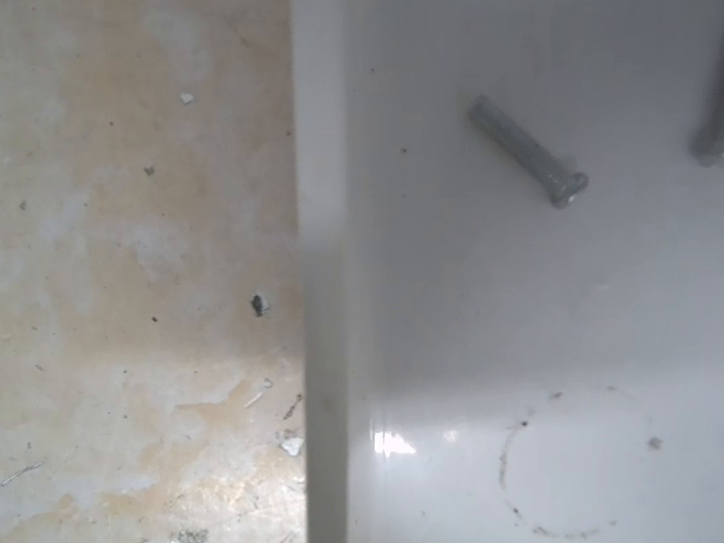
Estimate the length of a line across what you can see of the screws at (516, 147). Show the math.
Physical span ≈ 3.6 cm
Endpoints: (469, 110), (575, 194)
Span in pixels = √((575 - 469)² + (194 - 110)²) = 135 px
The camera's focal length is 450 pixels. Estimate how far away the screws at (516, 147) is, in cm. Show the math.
Depth = focal length · physical span / span in pixels = 450 · 3.6 / 135 = 12.0 cm
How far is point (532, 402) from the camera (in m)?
0.132
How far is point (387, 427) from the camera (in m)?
0.138
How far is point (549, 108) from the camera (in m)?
0.117
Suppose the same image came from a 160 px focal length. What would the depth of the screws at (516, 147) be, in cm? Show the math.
Depth = focal length · physical span / span in pixels = 160 · 3.6 / 135 = 4.3 cm
